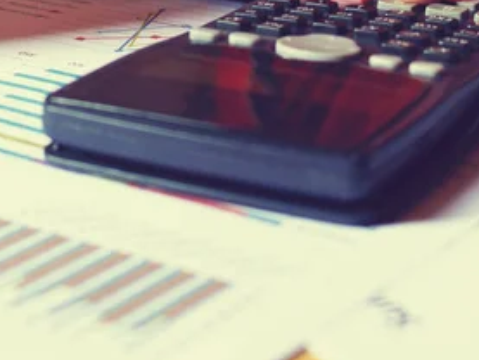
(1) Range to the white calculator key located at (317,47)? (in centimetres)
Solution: 42.3
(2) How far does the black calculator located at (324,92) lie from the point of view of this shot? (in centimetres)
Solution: 39.8
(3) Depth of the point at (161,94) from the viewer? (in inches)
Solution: 15.6
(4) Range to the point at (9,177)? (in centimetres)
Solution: 39.4
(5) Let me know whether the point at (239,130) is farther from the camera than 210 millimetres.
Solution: yep
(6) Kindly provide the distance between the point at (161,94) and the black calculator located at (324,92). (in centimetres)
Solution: 3.9
